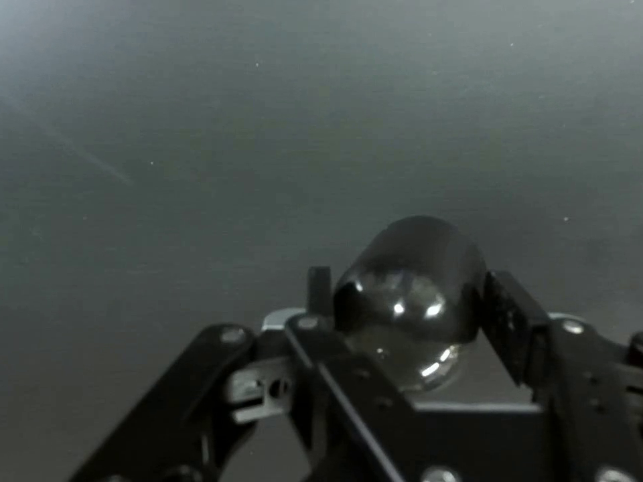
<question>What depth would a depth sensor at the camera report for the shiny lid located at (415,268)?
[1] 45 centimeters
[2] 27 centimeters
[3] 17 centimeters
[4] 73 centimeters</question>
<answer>[3]</answer>
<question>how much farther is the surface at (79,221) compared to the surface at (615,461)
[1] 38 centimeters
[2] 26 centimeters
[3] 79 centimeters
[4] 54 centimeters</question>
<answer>[2]</answer>
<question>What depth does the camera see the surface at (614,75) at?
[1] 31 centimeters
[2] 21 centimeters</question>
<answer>[2]</answer>
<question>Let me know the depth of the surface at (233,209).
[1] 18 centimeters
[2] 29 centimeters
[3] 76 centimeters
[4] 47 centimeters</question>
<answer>[2]</answer>
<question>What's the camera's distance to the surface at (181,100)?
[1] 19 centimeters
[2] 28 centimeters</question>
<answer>[2]</answer>
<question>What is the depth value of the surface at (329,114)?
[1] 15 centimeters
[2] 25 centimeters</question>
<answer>[2]</answer>
